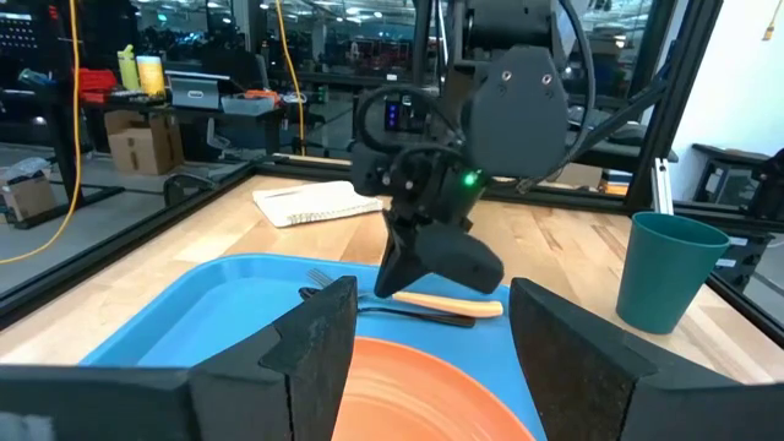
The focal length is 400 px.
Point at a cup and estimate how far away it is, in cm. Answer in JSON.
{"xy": [676, 249], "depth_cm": 37.1}
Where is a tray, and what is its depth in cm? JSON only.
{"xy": [235, 293], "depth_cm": 40.9}
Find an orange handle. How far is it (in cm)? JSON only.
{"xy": [480, 310], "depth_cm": 40.3}
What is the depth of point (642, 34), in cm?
370.2
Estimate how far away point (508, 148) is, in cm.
24.6
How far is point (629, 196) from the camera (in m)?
0.770
